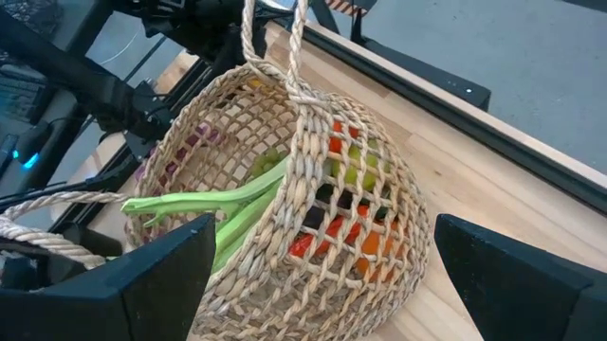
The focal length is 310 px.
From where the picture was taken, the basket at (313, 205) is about 246 millimeters away.
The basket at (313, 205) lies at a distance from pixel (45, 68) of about 527 millimeters.
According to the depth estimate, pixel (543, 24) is 1206 millimeters from the camera.
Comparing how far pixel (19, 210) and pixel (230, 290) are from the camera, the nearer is pixel (230, 290).
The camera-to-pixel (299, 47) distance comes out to 274 millimeters.
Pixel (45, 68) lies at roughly 492 millimeters from the camera.
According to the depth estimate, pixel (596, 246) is 323 millimeters from the camera.
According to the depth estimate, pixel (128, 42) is 2733 millimeters from the camera.
